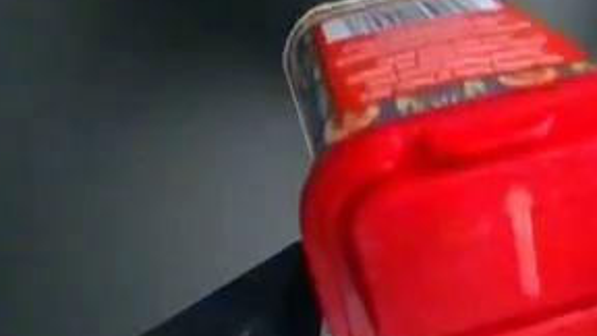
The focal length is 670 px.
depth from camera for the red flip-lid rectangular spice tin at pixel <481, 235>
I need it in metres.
0.074 m
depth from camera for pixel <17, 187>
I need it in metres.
0.160 m
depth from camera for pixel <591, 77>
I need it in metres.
0.074 m
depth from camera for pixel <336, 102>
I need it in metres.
0.090 m
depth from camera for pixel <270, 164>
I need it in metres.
0.159 m
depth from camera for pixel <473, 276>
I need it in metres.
0.076 m
